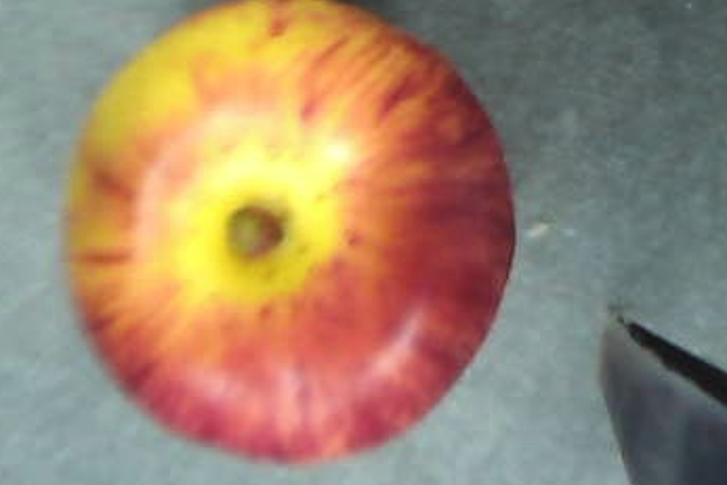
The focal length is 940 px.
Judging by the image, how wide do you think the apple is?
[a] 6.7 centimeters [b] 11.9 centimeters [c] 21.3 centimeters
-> a
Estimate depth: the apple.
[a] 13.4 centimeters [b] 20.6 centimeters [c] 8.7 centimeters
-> a
